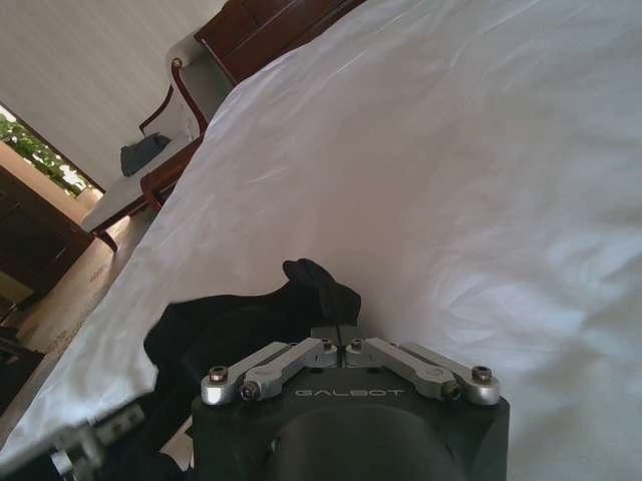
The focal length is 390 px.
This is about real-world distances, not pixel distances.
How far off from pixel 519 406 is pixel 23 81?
4.422 meters

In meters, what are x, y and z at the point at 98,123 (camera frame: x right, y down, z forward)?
(-2.010, -1.106, 3.591)

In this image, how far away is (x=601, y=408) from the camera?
0.168 metres

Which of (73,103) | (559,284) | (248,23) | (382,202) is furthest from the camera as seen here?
(73,103)

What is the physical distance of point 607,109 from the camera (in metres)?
0.266

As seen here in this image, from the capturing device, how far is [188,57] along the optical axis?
8.146 feet

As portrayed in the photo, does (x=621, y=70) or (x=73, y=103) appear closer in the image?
(x=621, y=70)

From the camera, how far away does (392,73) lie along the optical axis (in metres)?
0.555

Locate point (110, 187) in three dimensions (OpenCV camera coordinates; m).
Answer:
(-1.975, -0.534, 3.745)

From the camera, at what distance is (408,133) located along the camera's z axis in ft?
1.341

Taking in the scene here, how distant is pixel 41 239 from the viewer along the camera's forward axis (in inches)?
165.54

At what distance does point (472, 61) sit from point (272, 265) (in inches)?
12.02

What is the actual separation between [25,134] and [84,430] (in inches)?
213.89

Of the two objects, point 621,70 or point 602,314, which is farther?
point 621,70

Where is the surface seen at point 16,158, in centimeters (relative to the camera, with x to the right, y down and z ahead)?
(-338.0, -95.5, 437.8)

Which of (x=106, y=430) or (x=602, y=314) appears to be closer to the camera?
(x=602, y=314)

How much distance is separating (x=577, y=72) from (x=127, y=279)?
26.08 inches

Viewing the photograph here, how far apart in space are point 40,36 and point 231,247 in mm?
3779

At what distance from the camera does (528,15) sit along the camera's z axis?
40.5 centimetres

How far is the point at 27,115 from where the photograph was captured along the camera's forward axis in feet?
11.823

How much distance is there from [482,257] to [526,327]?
0.189ft

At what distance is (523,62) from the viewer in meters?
0.359

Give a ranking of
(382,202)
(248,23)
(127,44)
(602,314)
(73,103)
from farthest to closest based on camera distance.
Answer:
(73,103) > (127,44) > (248,23) > (382,202) > (602,314)
